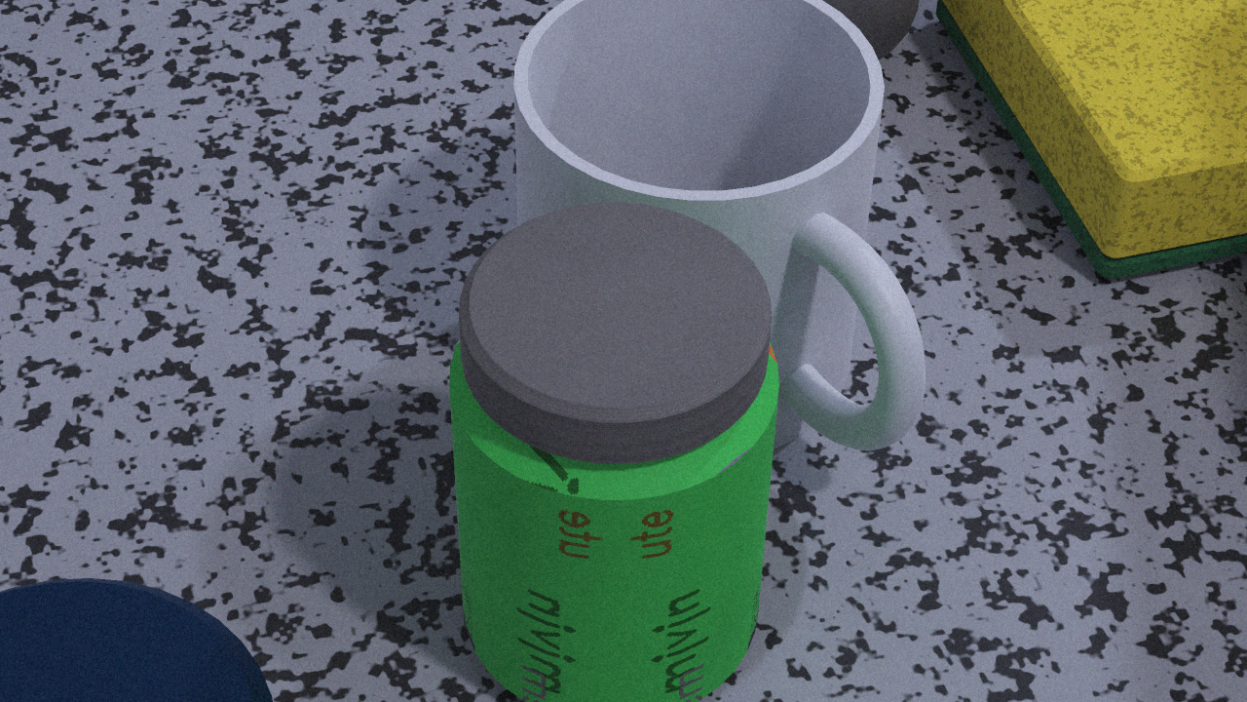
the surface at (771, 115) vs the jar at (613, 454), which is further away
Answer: It would be the surface at (771, 115).
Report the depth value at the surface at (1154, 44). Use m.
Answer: 0.561m.
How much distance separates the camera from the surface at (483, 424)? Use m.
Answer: Roughly 0.411m.
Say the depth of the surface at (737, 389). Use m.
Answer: The depth is 0.400m.
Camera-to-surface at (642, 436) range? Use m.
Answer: The camera is 0.394m from the surface at (642, 436).
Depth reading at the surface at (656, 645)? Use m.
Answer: 0.435m.
